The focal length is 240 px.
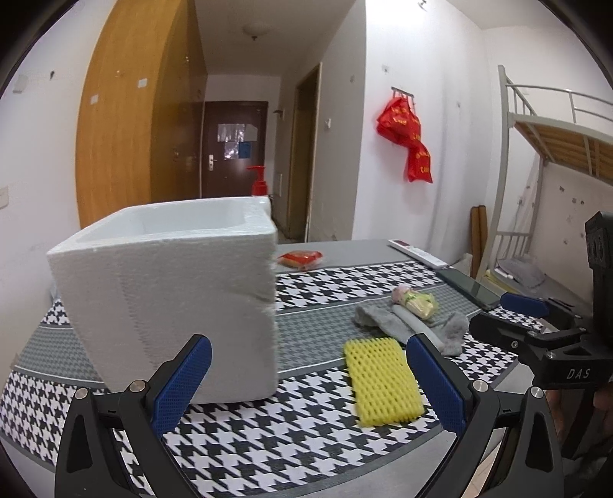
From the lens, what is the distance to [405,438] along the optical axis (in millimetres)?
158

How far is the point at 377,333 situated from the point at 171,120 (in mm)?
1926

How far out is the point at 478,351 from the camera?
0.256 m

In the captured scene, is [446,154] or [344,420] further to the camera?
[446,154]

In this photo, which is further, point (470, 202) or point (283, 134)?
point (283, 134)

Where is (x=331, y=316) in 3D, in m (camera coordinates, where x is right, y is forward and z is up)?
(0.034, 0.334, -0.072)

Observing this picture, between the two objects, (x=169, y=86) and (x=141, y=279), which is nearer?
(x=141, y=279)

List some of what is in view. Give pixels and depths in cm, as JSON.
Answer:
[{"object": "white foam box", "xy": [169, 307], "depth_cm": 13.2}]

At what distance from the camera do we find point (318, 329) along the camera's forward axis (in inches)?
12.00

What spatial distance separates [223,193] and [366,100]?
2.934 meters

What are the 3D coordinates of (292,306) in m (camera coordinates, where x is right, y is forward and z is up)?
(-0.024, 0.351, -0.060)

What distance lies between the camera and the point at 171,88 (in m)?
1.124

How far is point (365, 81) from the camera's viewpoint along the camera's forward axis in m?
1.115

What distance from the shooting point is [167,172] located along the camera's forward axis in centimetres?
143.5

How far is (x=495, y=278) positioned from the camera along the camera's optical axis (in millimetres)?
1162

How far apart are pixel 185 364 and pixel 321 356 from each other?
20.1 centimetres

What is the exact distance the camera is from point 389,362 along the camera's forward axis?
235 millimetres

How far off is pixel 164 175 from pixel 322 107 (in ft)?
4.676
